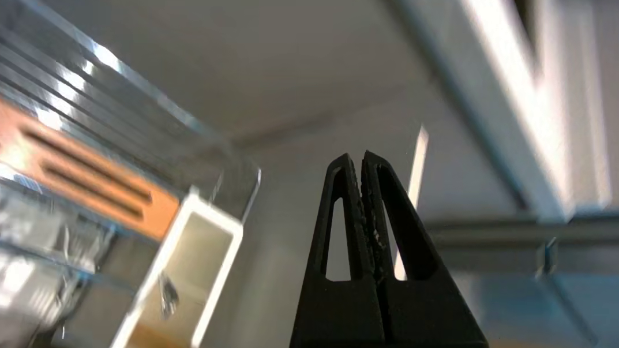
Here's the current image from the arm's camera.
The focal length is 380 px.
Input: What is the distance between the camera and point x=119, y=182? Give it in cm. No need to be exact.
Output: ~33 centimeters
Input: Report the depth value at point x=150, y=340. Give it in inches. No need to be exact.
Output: ~13 inches
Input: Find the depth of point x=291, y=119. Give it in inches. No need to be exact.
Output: ~22 inches
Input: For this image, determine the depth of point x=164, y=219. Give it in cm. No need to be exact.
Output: ~35 centimeters
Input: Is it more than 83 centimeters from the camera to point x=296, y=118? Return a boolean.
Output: false
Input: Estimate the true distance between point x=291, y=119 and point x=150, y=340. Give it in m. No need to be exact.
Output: ~0.34 meters
